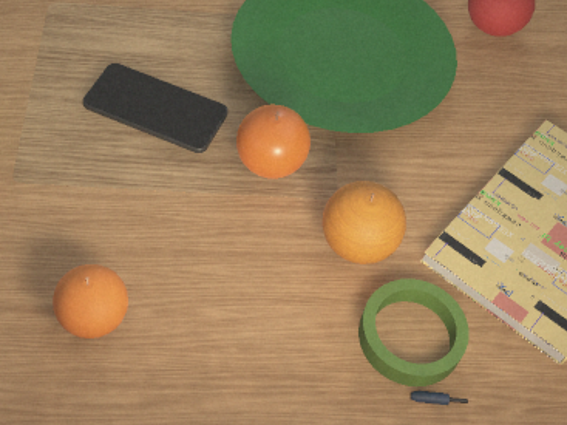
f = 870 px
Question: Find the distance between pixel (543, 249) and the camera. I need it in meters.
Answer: about 0.883 m

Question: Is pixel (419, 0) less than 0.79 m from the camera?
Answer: no

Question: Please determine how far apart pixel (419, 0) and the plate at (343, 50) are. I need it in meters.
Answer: about 0.124 m

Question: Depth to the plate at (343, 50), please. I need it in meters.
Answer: about 1.029 m

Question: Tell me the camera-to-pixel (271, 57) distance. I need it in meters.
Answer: about 1.006 m

